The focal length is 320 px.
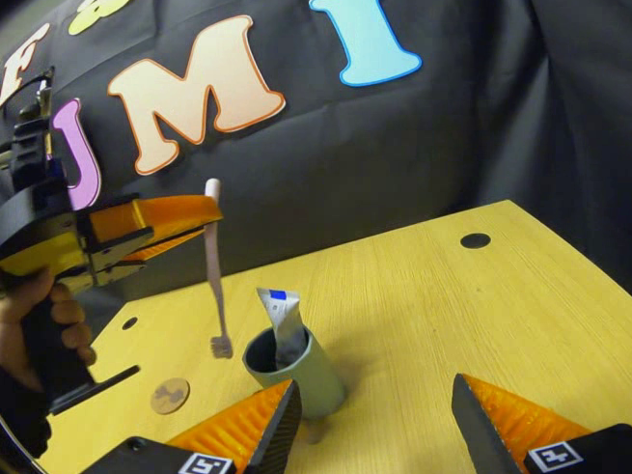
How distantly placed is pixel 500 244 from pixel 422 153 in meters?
0.276

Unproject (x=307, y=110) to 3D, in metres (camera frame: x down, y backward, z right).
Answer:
(-0.289, -0.578, -0.027)

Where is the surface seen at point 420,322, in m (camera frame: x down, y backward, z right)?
(0.111, -0.324, 0.116)

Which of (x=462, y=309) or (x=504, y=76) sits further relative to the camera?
(x=504, y=76)

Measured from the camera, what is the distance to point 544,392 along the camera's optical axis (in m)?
0.170

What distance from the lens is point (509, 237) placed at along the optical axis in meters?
0.419

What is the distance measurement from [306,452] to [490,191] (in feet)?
2.092

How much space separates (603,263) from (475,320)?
507 millimetres

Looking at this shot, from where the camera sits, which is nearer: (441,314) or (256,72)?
(441,314)

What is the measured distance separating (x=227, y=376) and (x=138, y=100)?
0.676 m

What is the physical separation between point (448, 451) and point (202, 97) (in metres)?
0.757

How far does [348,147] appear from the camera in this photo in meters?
0.593

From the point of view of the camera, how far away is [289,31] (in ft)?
1.746

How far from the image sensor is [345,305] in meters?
0.416

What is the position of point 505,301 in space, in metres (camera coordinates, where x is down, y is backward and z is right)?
(0.083, -0.295, 0.212)

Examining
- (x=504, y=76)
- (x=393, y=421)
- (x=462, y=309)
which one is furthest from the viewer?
(x=504, y=76)

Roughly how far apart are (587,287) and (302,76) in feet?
2.095

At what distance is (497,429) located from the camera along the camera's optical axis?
0.075 meters

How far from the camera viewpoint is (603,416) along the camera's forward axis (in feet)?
0.383

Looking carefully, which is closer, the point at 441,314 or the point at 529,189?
the point at 441,314

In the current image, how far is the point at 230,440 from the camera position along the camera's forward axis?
87mm

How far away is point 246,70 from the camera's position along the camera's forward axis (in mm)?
560

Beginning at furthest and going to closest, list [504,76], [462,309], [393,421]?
[504,76] > [462,309] > [393,421]
